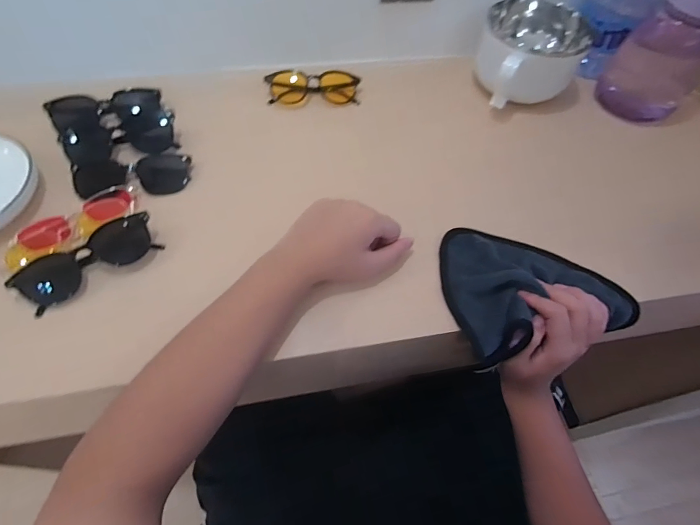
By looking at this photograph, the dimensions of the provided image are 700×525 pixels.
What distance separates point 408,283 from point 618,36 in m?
0.528

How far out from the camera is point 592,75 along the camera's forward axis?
648mm

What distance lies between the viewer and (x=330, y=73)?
1.879 feet

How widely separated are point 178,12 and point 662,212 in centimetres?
85.5

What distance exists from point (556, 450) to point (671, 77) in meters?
0.574

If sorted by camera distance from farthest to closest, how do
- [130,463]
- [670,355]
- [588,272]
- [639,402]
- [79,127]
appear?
[639,402] → [670,355] → [79,127] → [588,272] → [130,463]

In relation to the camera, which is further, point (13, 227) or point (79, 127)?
point (79, 127)

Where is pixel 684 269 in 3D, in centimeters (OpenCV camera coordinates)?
(61.0, 1.1, 68.1)

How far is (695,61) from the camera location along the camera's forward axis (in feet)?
1.713

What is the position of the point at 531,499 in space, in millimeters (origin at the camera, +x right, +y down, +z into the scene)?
(206, 268, 428)

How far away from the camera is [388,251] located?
40.3 centimetres

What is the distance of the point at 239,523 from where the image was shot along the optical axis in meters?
0.493

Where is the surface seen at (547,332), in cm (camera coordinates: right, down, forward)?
(20.4, 7.2, 38.8)

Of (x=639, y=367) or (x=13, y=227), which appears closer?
(x=13, y=227)

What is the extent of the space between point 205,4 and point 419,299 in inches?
21.00

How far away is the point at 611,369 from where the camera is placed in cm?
100.0

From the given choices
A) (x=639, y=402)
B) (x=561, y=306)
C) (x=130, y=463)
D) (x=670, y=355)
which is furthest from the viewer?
(x=639, y=402)

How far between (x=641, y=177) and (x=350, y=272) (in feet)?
1.943

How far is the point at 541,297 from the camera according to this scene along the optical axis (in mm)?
400

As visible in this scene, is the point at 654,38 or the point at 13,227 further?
the point at 654,38

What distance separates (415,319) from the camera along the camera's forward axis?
16.09 inches

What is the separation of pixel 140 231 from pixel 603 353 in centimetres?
111.7

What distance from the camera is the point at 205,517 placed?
0.577m
